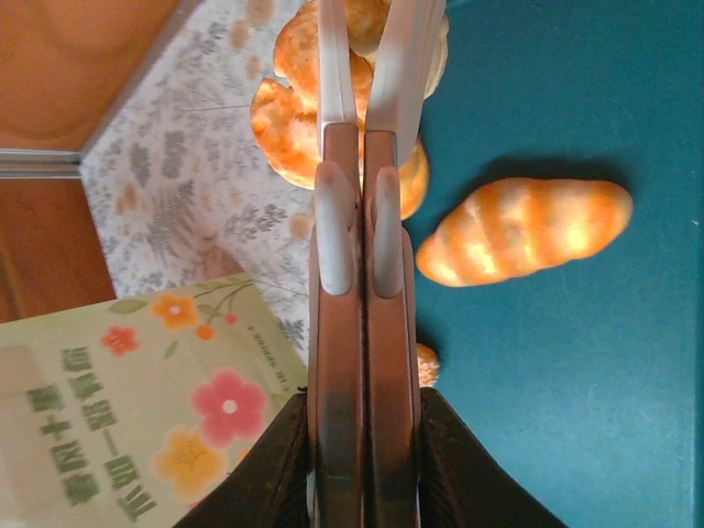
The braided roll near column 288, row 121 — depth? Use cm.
16.3 cm
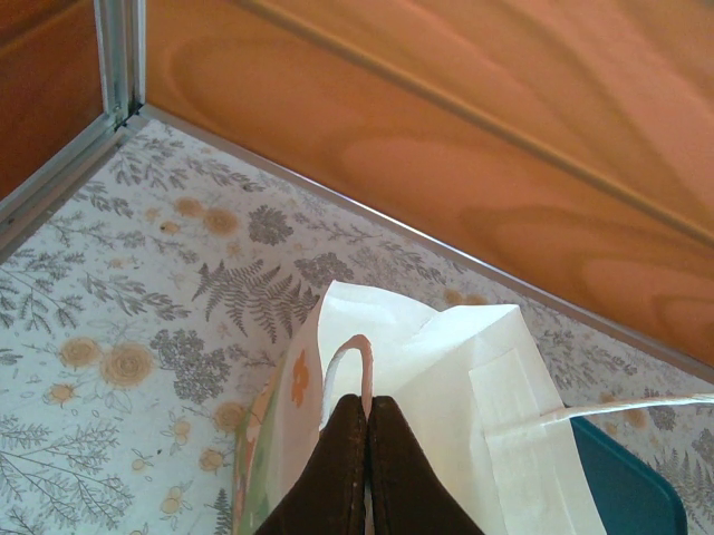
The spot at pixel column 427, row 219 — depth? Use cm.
64.8 cm
